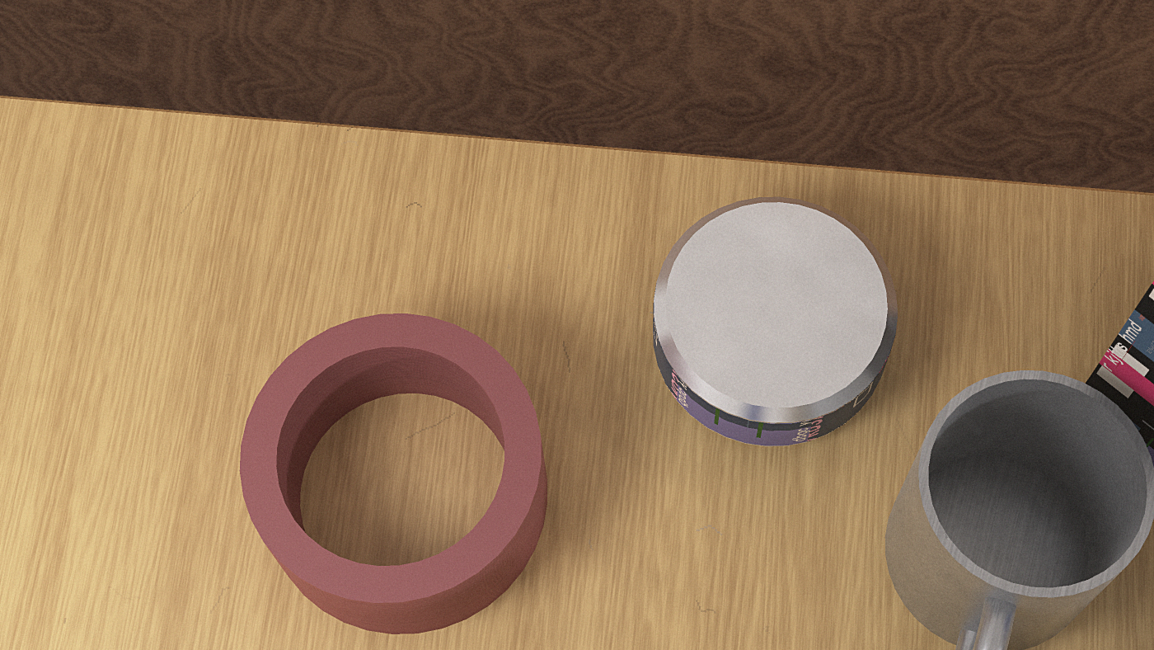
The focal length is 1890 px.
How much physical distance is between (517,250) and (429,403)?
2.67 inches

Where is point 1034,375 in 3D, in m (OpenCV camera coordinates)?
(0.143, 0.016, 0.591)

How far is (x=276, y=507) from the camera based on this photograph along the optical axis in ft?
2.033

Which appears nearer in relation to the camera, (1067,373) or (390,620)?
(390,620)

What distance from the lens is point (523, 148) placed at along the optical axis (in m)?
0.718

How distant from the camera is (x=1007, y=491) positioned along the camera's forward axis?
660 millimetres

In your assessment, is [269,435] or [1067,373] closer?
[269,435]

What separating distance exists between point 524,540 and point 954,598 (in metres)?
0.143

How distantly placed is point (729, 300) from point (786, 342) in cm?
2.5

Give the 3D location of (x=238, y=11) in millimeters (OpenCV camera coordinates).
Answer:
(-191, -177, 1062)

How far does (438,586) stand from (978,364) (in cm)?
21.5

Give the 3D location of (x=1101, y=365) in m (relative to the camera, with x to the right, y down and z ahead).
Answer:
(0.168, 0.013, 0.605)

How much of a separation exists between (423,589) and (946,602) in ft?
0.555

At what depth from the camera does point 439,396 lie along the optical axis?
2.237 feet

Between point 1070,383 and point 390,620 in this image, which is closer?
point 1070,383

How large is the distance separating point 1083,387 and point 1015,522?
0.272ft

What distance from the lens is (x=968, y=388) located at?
1.937 feet

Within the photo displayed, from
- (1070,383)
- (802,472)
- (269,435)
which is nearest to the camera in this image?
(1070,383)

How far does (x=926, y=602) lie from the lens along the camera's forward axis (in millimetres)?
626

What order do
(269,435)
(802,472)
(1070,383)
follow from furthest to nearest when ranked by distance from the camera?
(802,472) > (269,435) > (1070,383)

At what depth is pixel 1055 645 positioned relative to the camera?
0.644 metres

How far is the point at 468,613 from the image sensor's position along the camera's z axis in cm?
64.8

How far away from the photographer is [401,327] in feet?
2.105
